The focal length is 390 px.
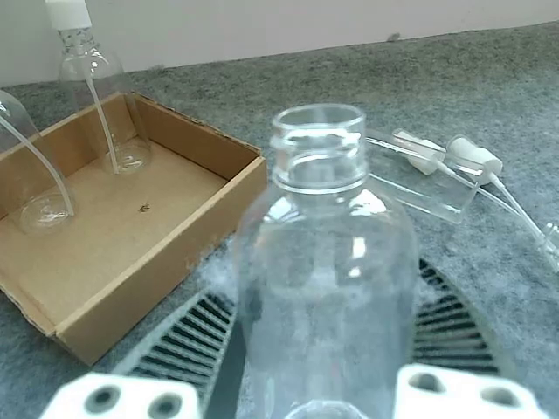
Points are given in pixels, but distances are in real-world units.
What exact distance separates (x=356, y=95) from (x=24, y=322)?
0.32 meters

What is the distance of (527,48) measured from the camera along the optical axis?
424mm

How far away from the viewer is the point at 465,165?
28.7 cm

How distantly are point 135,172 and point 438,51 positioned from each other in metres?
0.33

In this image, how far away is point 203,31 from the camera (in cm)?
40.5

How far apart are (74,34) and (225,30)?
0.20m

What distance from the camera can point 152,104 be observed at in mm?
306

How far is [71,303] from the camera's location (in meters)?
0.23

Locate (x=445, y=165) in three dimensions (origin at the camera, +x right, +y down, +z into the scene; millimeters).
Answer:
(128, -33, 303)

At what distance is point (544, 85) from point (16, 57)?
51.5 centimetres

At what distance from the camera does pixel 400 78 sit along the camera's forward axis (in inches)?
15.38

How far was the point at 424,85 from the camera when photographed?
15.06 inches

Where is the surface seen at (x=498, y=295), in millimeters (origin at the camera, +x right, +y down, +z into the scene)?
(126, 50, 227)

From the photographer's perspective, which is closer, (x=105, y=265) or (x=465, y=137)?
(x=105, y=265)

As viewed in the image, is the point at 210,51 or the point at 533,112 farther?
the point at 210,51

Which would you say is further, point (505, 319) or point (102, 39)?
point (102, 39)

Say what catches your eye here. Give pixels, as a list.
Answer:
- open clear bottle [326, 263]

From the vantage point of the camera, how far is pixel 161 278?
0.719 feet
